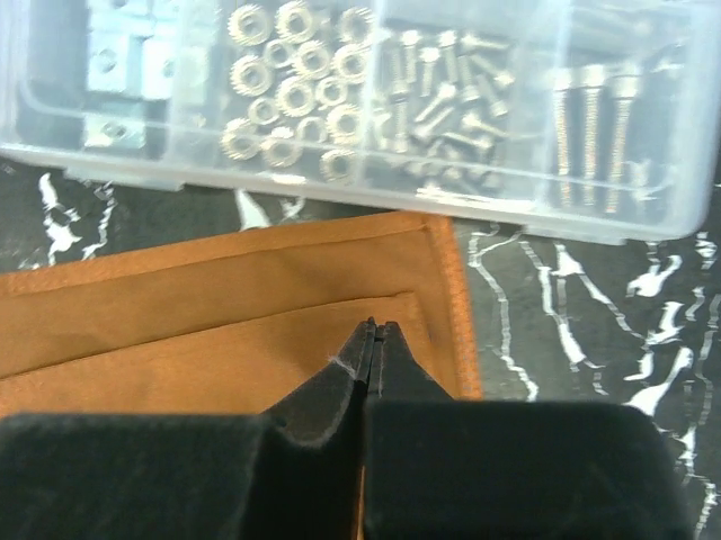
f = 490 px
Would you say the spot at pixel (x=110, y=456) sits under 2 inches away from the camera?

Yes

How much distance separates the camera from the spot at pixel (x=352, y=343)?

120 millimetres

